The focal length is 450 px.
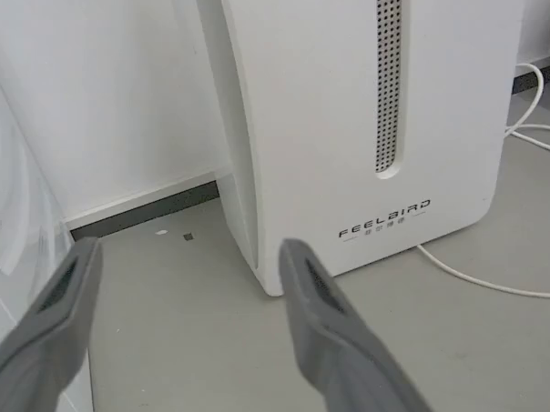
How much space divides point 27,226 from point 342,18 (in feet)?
1.53

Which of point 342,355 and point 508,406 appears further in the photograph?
point 508,406

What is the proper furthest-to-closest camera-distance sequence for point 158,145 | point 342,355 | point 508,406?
point 158,145
point 508,406
point 342,355

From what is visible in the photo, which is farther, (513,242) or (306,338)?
(513,242)

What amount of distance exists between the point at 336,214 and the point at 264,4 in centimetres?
29.9

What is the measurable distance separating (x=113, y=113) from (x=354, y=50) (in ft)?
1.60

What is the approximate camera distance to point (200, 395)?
59.4 centimetres

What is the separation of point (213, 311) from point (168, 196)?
0.32 m

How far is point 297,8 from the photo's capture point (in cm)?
46.7

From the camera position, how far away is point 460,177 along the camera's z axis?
70.1cm

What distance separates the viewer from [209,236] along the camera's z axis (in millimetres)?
875

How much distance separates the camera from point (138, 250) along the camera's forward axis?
867mm

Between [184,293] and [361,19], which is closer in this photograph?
[361,19]

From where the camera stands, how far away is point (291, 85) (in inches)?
19.99

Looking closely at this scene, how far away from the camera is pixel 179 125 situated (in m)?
0.88

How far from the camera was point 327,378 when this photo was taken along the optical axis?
3.44 inches

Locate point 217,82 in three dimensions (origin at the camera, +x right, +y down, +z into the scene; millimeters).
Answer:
(-67, -144, 525)

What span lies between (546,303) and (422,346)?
180 mm

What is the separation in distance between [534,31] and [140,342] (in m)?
1.05

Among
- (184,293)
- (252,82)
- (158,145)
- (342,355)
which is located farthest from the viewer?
(158,145)

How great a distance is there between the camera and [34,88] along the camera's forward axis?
73.7 cm

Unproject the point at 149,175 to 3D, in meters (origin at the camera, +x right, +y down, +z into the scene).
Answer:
(-0.259, -0.066, 0.908)

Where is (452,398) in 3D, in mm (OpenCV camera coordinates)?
(208, 231, 570)
